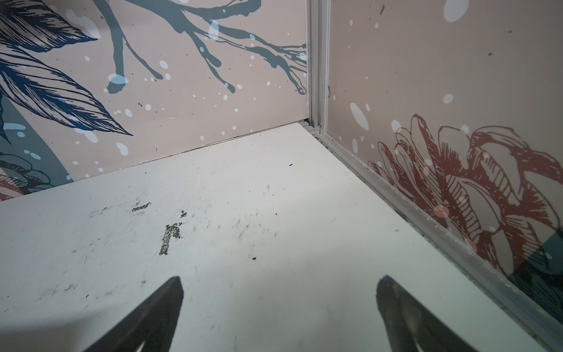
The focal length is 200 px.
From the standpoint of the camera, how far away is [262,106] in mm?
485

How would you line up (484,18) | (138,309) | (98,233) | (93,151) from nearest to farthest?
(138,309) < (484,18) < (98,233) < (93,151)

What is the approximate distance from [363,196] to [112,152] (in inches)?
19.95

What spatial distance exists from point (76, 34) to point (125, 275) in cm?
38.0

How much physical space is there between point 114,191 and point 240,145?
0.785 feet

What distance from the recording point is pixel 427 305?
0.175m

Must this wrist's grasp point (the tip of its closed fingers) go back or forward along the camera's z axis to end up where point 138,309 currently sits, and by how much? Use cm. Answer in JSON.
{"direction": "back", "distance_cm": 2.3}

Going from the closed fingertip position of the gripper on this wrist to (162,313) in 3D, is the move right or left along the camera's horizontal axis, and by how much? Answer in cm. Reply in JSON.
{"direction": "left", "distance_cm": 4.6}

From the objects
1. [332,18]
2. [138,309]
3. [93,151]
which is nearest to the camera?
[138,309]

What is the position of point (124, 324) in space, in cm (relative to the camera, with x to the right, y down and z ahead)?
(-5.2, 4.7, 6.6)

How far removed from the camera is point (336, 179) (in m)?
0.313

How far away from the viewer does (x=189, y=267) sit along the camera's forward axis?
0.225 meters

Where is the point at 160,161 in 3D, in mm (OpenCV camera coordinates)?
(-250, -23, 413)

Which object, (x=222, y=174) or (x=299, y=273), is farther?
(x=222, y=174)

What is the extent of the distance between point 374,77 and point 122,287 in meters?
0.433

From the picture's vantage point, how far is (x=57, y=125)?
0.378 m

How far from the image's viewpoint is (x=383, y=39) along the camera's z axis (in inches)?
11.33

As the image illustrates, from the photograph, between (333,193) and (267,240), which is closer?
(267,240)

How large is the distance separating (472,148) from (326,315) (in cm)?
23.0

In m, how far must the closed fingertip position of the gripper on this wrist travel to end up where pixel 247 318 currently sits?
0.118

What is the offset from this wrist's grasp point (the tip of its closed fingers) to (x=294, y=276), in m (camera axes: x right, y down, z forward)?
(0.015, 0.050, 0.111)

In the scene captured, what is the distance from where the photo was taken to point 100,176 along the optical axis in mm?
392

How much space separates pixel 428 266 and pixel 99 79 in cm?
57.1

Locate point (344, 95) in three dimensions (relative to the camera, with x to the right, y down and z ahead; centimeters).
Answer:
(13.3, -15.1, 41.6)

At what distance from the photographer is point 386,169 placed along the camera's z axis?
1.171 feet

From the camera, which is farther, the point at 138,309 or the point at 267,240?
the point at 267,240

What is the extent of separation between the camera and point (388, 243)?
22.3cm
